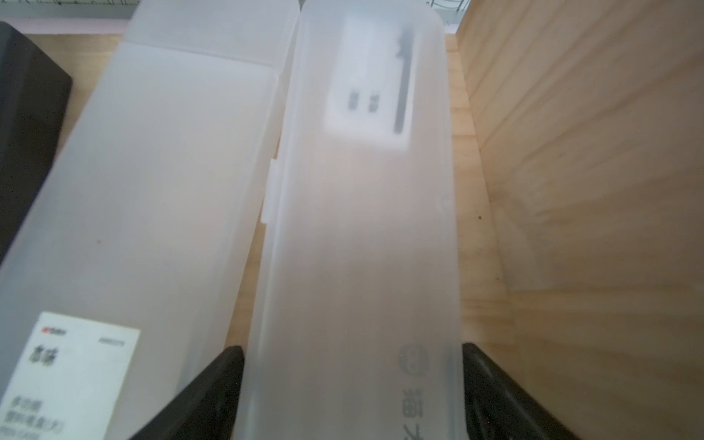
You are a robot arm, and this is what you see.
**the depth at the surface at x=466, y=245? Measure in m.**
0.118 m

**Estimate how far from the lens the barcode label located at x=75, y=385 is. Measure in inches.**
2.9 in

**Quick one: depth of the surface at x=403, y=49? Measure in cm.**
12.2 cm

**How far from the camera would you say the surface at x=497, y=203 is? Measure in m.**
0.120 m

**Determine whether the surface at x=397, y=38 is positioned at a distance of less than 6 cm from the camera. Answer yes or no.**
no

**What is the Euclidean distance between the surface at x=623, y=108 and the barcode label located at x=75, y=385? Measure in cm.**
17.1 cm

